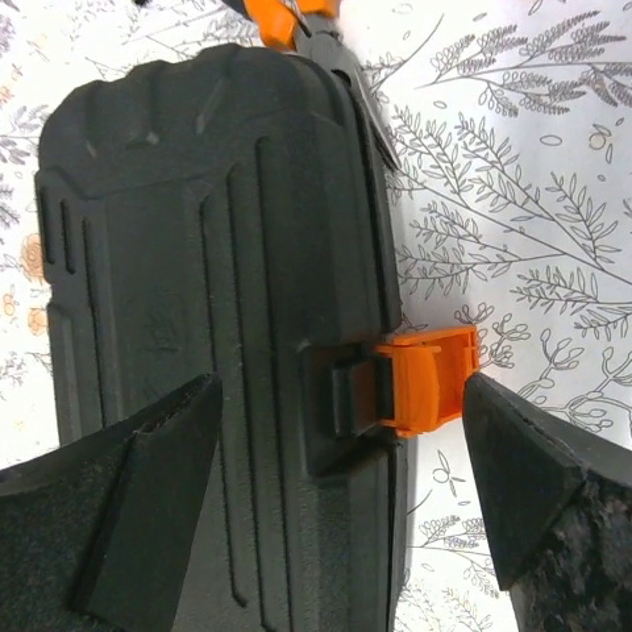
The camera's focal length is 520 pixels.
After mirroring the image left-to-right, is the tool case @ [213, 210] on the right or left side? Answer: right
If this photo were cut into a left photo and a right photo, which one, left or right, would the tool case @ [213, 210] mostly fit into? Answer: left
